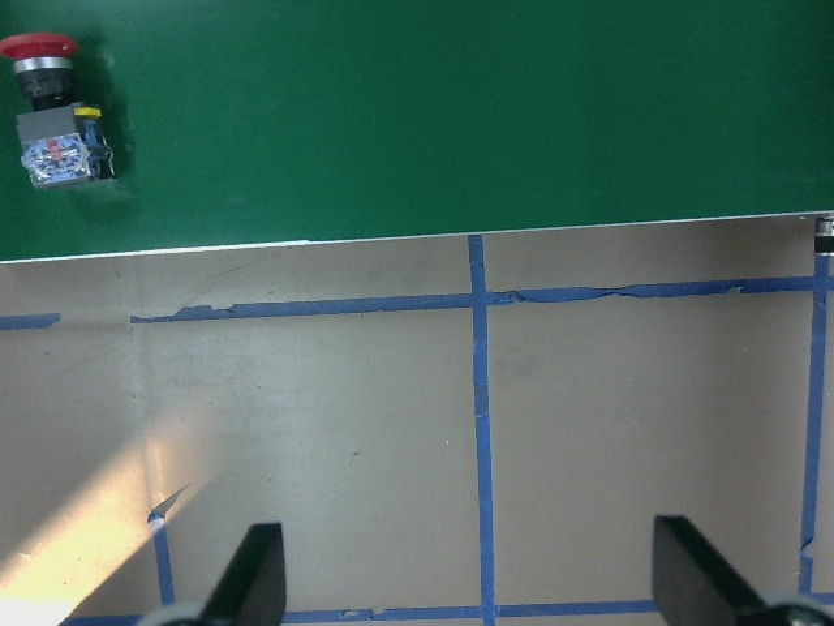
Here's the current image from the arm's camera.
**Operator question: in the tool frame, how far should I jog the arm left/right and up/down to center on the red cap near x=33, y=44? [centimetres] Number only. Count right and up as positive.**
-21.9, 18.2

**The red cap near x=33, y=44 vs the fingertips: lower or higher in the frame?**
higher

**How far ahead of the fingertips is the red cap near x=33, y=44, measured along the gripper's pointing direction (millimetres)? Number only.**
182

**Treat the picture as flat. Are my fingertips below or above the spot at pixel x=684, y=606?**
above

